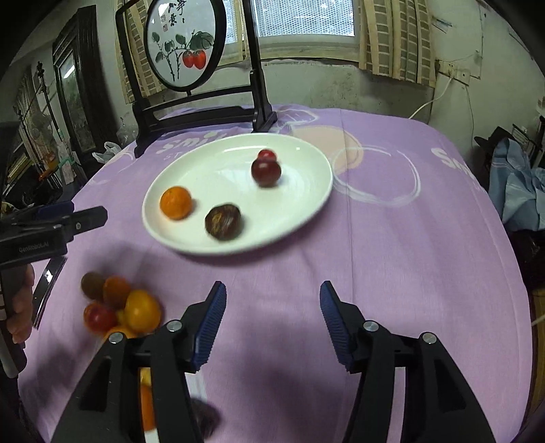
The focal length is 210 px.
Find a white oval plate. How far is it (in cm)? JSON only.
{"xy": [214, 171], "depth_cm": 31.9}
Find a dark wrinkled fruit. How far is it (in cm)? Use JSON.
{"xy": [222, 222], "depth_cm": 20.8}
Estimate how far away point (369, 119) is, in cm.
39.0
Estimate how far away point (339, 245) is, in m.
0.208
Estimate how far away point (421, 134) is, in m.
0.343
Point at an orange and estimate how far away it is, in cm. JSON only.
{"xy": [176, 203], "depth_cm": 23.3}
